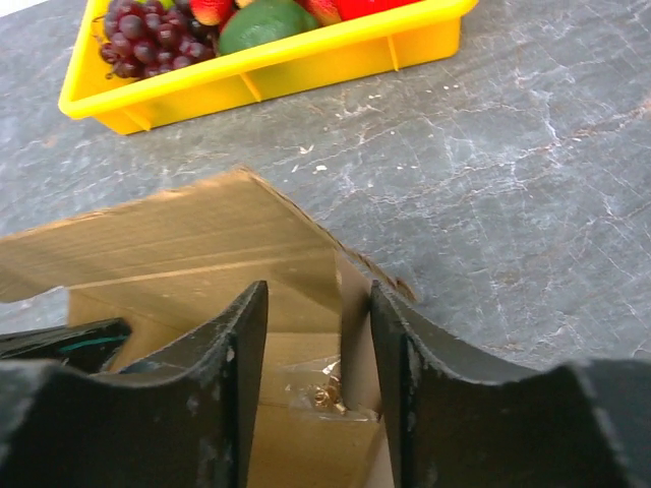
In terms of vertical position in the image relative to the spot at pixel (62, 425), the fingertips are further up.
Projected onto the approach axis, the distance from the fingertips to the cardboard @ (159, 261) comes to 0.021 metres.
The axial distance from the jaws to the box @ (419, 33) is 0.224 metres.
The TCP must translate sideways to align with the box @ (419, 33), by 0.076 metres to the right.
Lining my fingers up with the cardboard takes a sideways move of 0.067 metres to the left.
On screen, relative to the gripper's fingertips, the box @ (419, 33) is higher.
